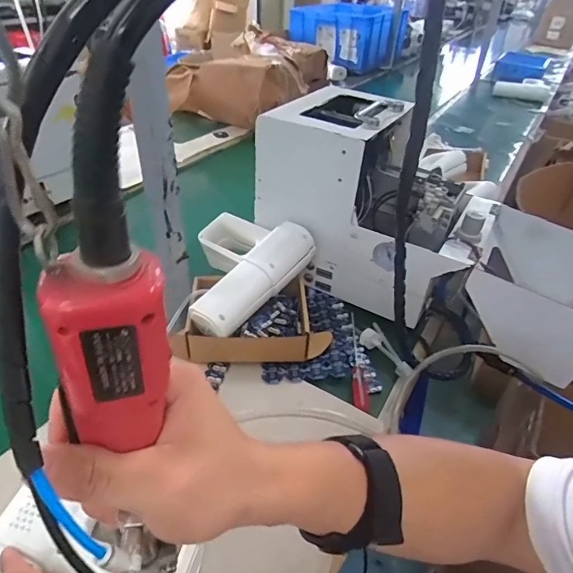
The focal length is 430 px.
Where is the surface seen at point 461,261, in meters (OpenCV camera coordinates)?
(0.233, -0.033, 0.579)

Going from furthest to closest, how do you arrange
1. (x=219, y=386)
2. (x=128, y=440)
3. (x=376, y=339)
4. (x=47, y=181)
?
1. (x=47, y=181)
2. (x=376, y=339)
3. (x=219, y=386)
4. (x=128, y=440)

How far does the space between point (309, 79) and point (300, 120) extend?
98.5 centimetres

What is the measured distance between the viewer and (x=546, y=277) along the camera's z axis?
2.486ft

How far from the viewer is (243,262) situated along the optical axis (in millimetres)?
611

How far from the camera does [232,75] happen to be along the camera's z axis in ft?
4.17

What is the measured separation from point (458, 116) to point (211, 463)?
1.83 metres

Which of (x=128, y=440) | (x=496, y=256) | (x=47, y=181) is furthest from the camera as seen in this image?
(x=47, y=181)

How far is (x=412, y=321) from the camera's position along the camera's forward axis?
0.67 meters

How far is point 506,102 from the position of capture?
6.764 feet

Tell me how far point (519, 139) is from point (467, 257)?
128.8 cm

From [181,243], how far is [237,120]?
982 millimetres

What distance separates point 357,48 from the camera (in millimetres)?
2085

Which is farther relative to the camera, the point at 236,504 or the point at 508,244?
the point at 508,244

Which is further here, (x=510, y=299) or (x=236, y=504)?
(x=510, y=299)

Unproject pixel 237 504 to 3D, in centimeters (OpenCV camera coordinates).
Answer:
(-2.4, 10.6, 21.0)

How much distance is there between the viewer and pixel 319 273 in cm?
71.2

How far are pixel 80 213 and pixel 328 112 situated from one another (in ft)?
1.97

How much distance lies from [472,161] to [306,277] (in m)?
0.67

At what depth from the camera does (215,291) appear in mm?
570

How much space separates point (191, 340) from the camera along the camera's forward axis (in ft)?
1.85

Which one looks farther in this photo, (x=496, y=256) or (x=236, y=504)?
(x=496, y=256)

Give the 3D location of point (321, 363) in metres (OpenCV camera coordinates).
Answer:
(0.049, 0.108, 0.607)
